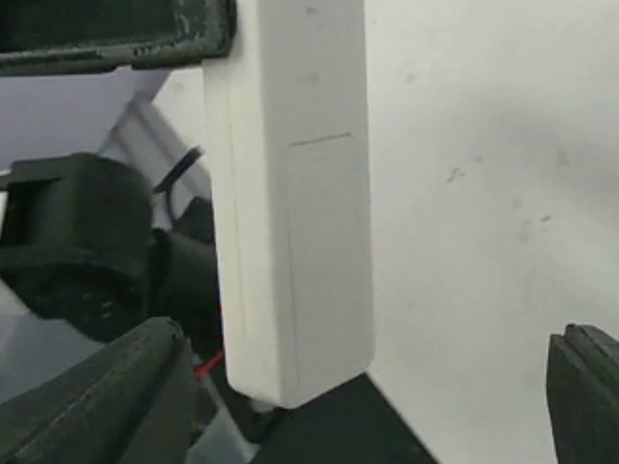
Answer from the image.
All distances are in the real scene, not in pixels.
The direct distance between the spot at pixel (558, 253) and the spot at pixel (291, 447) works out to 0.181 metres.
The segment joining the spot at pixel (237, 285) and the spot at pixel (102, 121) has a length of 0.599 metres.
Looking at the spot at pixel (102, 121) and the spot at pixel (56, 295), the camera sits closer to the spot at pixel (56, 295).
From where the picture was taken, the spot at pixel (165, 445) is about 0.136 metres away.
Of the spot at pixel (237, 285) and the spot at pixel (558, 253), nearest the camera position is the spot at pixel (237, 285).
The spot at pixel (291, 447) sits 0.449 metres from the camera.
